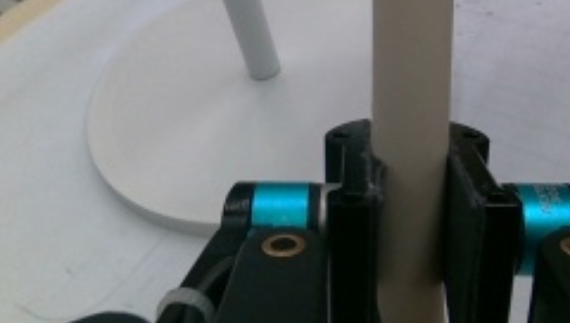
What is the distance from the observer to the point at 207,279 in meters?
0.076

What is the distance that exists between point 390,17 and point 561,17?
0.904 feet

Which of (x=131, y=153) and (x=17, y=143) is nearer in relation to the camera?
(x=131, y=153)

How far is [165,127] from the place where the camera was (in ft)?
0.952

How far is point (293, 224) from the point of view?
0.085 metres

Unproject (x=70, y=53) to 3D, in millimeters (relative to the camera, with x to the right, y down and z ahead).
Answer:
(-146, -75, 373)

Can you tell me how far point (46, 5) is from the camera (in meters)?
0.448

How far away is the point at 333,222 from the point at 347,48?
0.778 feet

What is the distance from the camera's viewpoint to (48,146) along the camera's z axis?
0.316 meters

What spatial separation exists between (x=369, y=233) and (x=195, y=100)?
0.233 meters

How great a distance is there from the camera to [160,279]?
0.800 feet

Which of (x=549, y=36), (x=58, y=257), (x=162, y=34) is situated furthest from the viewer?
(x=162, y=34)

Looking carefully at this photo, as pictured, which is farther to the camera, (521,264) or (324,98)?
(324,98)

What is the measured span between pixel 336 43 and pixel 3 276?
21.0cm

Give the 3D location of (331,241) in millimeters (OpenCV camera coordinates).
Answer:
(7, 12, 80)

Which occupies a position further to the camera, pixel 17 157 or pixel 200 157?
pixel 17 157

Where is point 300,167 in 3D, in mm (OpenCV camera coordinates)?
(8, 3, 252)

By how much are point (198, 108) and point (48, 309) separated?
0.397ft

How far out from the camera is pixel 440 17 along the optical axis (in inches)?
3.13

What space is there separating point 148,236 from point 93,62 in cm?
15.5

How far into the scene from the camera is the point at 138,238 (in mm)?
261

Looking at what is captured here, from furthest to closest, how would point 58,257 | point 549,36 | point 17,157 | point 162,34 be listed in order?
point 162,34, point 17,157, point 549,36, point 58,257

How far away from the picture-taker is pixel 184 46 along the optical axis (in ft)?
1.094
